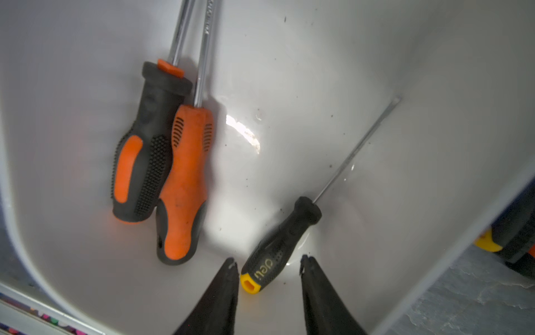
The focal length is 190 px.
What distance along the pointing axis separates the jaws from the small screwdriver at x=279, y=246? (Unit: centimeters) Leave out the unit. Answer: 3.0
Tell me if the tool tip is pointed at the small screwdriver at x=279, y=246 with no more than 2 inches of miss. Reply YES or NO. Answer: YES
